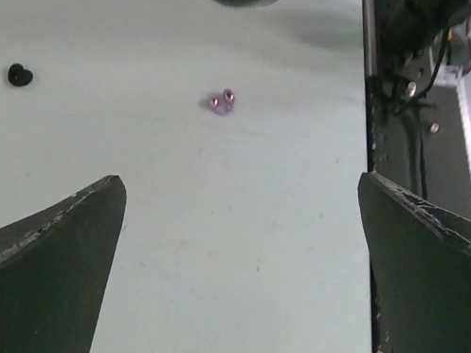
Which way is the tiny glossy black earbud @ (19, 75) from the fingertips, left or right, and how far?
left by 233 millimetres

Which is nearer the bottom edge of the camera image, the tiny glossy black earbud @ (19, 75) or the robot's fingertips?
the robot's fingertips

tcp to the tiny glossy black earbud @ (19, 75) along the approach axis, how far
237 millimetres

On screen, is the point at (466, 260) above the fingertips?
no

